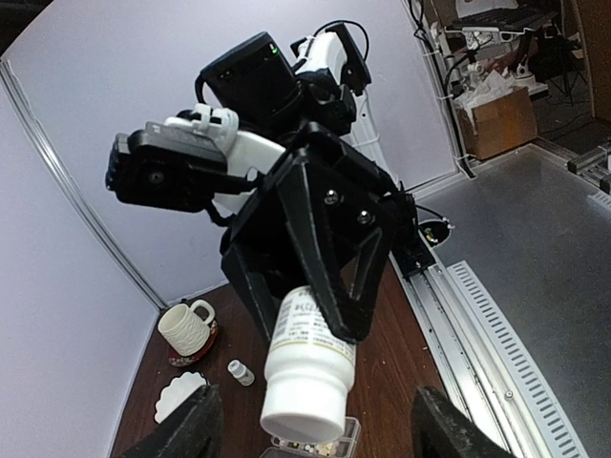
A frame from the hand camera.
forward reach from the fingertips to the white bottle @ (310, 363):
0.5 in
